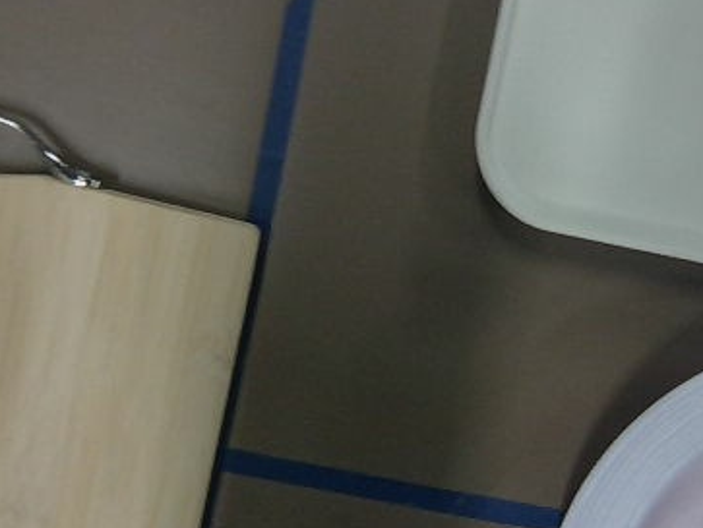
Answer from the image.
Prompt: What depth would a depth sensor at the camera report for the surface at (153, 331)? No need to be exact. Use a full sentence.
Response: The z-distance from the camera to the surface at (153, 331) is 36 cm.

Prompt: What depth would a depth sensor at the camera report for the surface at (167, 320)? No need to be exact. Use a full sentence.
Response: From the look of it, the surface at (167, 320) is 36 cm from the camera.

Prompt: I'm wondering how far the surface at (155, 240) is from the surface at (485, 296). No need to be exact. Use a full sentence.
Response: The estimated distance from the surface at (155, 240) to the surface at (485, 296) is 13 cm.

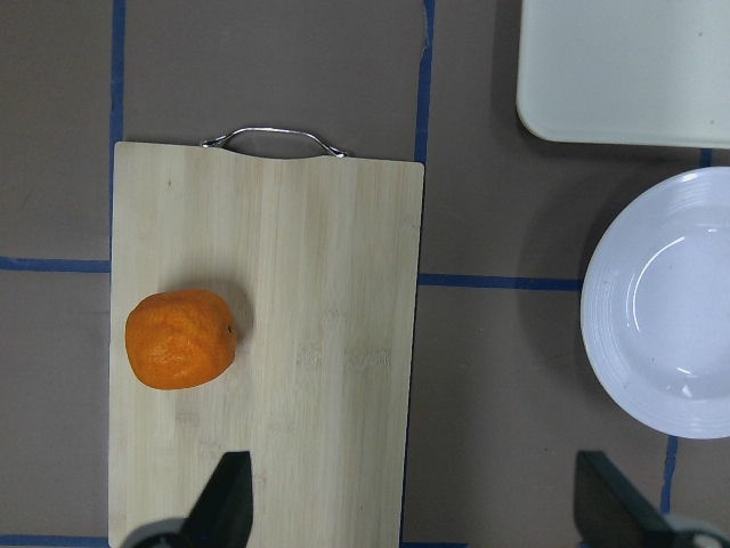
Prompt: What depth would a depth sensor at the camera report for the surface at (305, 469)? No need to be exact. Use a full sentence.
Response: The z-distance from the camera to the surface at (305, 469) is 44 cm.

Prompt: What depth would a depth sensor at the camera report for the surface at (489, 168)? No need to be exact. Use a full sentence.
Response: From the look of it, the surface at (489, 168) is 44 cm from the camera.

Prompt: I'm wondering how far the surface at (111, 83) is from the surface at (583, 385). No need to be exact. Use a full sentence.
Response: The estimated distance from the surface at (111, 83) to the surface at (583, 385) is 46 cm.

